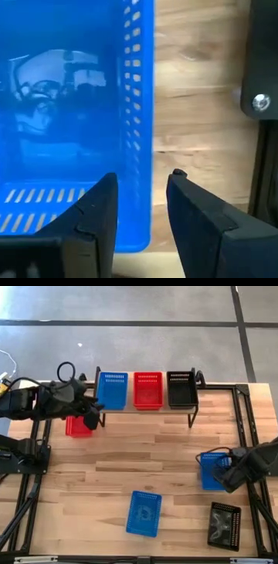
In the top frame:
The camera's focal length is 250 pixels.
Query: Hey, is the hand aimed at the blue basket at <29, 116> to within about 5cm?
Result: No
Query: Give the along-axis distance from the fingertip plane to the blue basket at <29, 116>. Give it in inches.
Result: 2.7in
